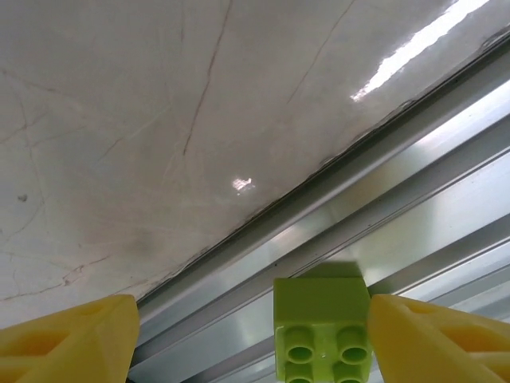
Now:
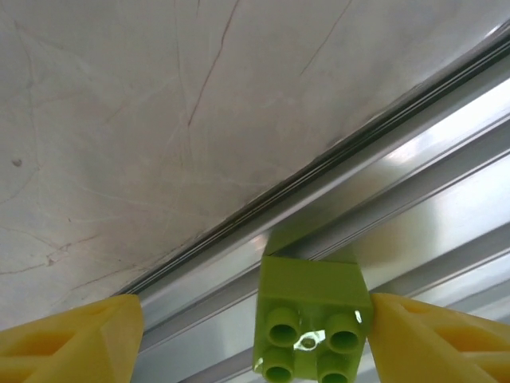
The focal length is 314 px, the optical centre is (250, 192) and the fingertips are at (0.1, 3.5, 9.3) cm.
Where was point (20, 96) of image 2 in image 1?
[17, 137]
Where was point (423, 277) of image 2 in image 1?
[418, 270]
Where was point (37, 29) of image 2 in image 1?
[25, 75]
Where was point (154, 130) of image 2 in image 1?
[150, 161]
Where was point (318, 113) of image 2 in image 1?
[308, 136]
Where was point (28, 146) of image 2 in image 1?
[31, 182]
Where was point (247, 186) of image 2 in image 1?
[245, 205]
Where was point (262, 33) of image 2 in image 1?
[248, 65]
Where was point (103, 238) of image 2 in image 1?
[113, 259]
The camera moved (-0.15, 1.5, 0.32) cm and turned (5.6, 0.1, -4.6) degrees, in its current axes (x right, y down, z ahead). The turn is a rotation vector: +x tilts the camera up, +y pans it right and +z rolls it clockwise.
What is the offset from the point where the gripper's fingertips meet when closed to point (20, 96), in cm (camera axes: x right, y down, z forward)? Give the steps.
Same point in image 1: (17, 137)
Lens distortion: small
Corrected for the turn = (17, 137) rotated by (-5.6, -0.1, 4.6) degrees = (24, 150)
Disparity in y = 150 - 96 = 54 px
Pixels from centre = 150 - 192 = -42 px
Depth = (focal length × move down - pixels from centre × move ahead) / disparity = (314 × 1.5 - (-42) × 0.32) / 54 = (471 - (-13.44)) / 54 = 484.44 / 54 = 9.0 cm
Right of the camera ≈ -6.7 cm
Down from the camera ≈ -2.8 cm
From the fingertips = (right, down, depth) - fingertips = (-6.7, -2.8, 9.0) - (0.1, 3.5, 9.3) = (-6.8, -6.3, -0.3) cm
Between the fingers? no
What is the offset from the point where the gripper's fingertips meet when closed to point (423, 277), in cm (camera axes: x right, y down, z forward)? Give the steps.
Same point in image 1: (418, 270)
Lens distortion: small
Corrected for the turn = (418, 270) rotated by (-5.6, -0.1, 4.6) degrees = (414, 317)
Disparity in y = 317 - 277 = 40 px
Pixels from centre = 317 - 192 = 125 px
Depth = (focal length × move down - pixels from centre × move ahead) / disparity = (314 × 1.5 - 125 × 0.32) / 40 = (471 - 40) / 40 = 431 / 40 = 10.8 cm
Right of the camera = (x - centre x) × depth / focal length = (423 - 250) × 10.8 / 314 = 6.0 cm
Down from the camera = (y - centre y) × depth / focal length = (277 - 192) × 10.8 / 314 = 2.9 cm
From the fingertips = (right, down, depth) - fingertips = (6.0, 2.9, 10.8) - (0.1, 3.5, 9.3) = (5.9, -0.6, 1.5) cm
Between the fingers? no
